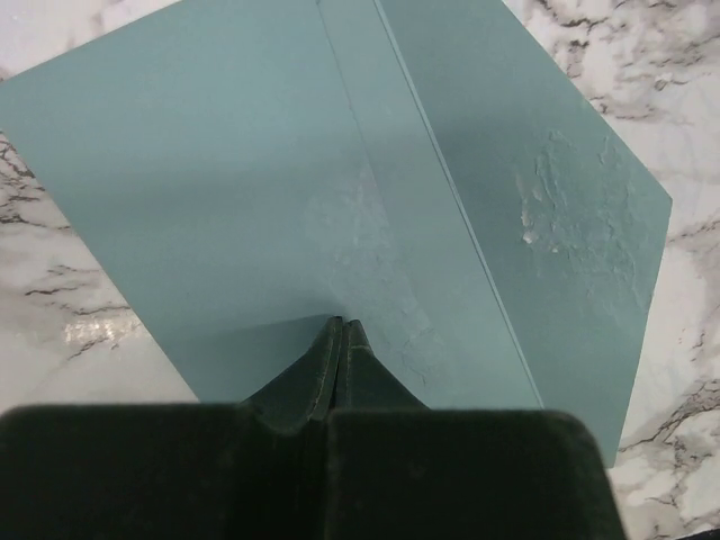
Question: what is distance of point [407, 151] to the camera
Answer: 14.7 cm

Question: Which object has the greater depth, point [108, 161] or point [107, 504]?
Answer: Point [108, 161]

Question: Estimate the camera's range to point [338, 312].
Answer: 15.3 cm

